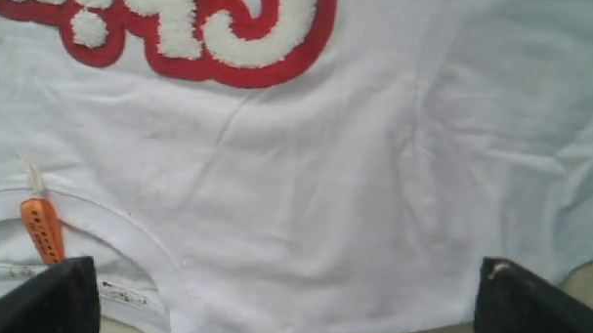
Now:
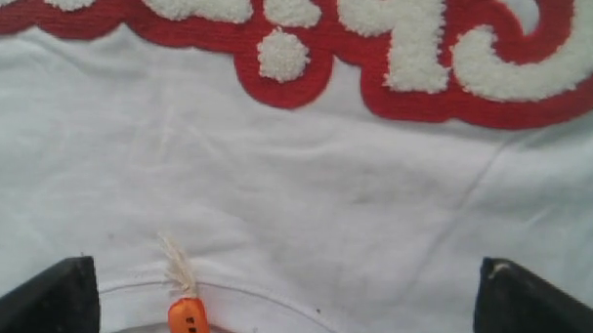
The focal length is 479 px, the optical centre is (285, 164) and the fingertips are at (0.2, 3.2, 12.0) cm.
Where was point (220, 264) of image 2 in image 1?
[62, 177]
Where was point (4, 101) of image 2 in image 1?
out of view
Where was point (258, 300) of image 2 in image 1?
[88, 204]
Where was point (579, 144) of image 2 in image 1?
[295, 100]
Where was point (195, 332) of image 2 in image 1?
[40, 221]
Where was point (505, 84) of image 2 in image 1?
[239, 54]
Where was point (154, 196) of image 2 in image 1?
[15, 127]
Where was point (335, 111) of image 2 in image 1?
[130, 70]
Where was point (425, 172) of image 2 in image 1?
[192, 116]
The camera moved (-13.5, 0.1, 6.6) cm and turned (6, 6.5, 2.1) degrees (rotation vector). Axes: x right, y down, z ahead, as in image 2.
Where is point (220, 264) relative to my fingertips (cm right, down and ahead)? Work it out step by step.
Match in image 1: (62, 177)
Lens distortion: small
Without the rotation = (62, 177) rotated by (-6, -6.5, -2.1) degrees = (-9, 240)
Parallax in x = -9 - 220 = -229 px
Pixels from centre = -9 - 285 = -294 px
Depth = (focal length * move right - pixels from centre * move ahead) / parallax = (479 * (-13.5) - (-294) * 6.6) / (-229) = (-6466.5 - (-1940.4)) / (-229) = -4526.1 / (-229) = 19.8 cm
Right of the camera = (x - centre x) * depth / focal length = (220 - 285) * 19.8 / 479 = -2.7 cm
Down from the camera = (y - centre y) * depth / focal length = (264 - 164) * 19.8 / 479 = 4.1 cm
Offset = (right, down, depth) - fingertips = (-2.7, 4.1, 19.8) - (0.2, 3.2, 12.0) = (-2.9, 0.9, 7.8) cm
Between the fingers? no
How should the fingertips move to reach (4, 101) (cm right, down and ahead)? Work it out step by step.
Match in image 1: out of view, so can't triangulate
Depth ~ 19.9 cm
Right of the camera ~ -11.5 cm
Down from the camera ~ -2.6 cm
Offset = (right, down, depth) - fingertips = (-11.5, -2.6, 19.9) - (0.2, 3.2, 12.0) = (-11.7, -5.8, 7.9) cm
Between the fingers? no
